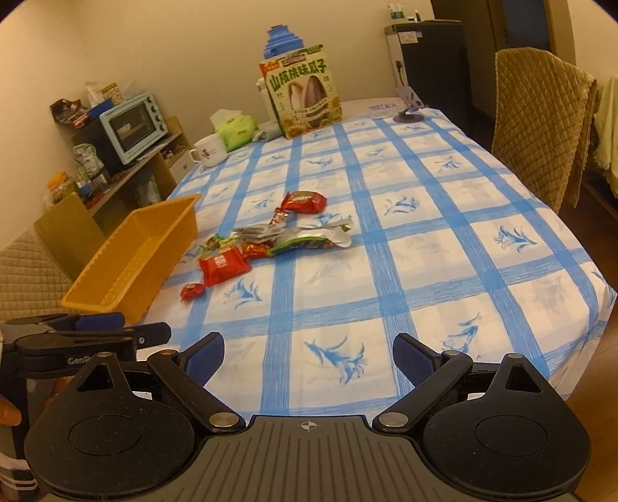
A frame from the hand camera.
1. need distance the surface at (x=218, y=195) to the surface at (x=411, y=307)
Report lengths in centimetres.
50.0 centimetres.
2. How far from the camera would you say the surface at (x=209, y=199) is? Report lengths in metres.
0.616 metres.
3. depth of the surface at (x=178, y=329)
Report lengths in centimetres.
34.5 centimetres.
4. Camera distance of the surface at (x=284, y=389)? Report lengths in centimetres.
25.2 centimetres.
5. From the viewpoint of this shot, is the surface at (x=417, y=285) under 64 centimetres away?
Yes.
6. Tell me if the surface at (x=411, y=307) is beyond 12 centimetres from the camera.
Yes.
